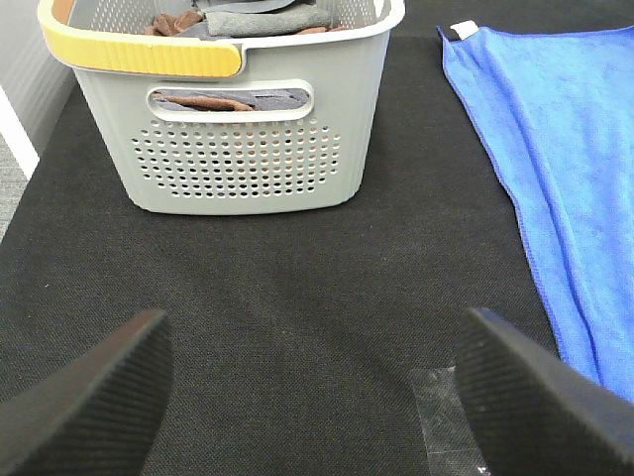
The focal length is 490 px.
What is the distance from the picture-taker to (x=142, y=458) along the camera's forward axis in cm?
10.3

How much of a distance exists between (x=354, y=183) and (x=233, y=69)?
0.593ft

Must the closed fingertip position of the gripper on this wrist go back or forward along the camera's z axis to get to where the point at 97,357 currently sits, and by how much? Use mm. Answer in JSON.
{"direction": "back", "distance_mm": 29}

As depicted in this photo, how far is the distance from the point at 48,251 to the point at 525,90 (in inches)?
22.41

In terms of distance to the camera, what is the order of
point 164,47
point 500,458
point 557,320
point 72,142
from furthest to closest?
point 72,142 > point 557,320 > point 164,47 > point 500,458

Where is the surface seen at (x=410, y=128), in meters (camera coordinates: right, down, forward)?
(0.112, -0.103, 0.572)

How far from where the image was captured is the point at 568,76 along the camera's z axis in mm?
644

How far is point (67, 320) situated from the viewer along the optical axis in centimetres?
39.8

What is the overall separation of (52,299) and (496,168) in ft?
1.462

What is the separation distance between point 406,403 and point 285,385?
0.294 ft

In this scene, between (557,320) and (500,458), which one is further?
(557,320)

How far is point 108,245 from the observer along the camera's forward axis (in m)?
0.449

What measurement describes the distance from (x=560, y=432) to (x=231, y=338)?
33.6 centimetres

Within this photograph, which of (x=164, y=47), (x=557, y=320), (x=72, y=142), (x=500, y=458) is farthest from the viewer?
(x=72, y=142)

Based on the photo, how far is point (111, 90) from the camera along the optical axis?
355 millimetres

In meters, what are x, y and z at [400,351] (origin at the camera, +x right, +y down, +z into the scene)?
(0.067, 0.106, 0.386)

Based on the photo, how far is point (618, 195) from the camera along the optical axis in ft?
1.618

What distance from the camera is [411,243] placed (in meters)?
0.458

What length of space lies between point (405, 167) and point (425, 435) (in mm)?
277

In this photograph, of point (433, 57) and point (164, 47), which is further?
point (433, 57)

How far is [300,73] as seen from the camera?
1.142 ft

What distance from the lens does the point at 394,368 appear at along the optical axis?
37.6cm

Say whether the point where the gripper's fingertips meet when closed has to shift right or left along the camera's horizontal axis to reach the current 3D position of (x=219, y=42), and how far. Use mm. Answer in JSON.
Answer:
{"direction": "left", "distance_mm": 63}

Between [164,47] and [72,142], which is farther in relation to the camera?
[72,142]

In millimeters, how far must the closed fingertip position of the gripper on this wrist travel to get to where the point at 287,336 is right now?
280

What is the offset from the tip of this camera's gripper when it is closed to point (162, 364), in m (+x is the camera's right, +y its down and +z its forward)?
(-0.035, 0.002, -0.008)

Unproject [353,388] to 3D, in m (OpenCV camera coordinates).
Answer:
(0.028, 0.128, 0.365)
